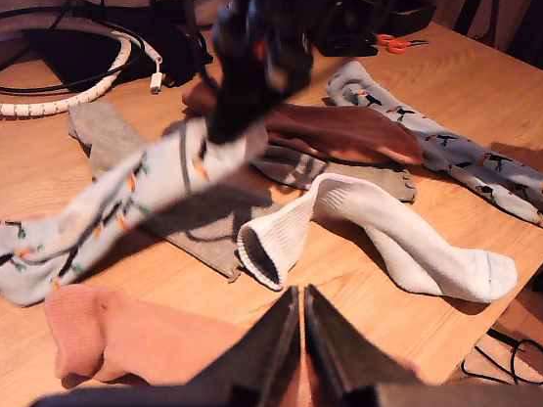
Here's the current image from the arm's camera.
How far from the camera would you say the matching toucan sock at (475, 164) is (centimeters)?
Roughly 43.4 centimeters

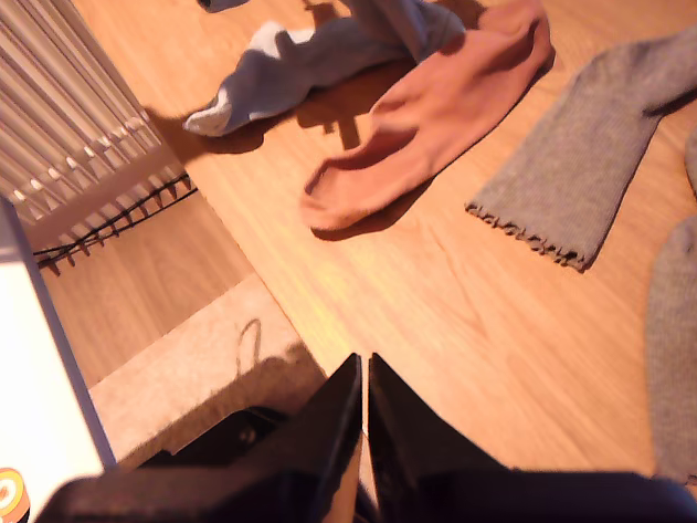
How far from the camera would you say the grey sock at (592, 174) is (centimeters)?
Roughly 33.9 centimeters

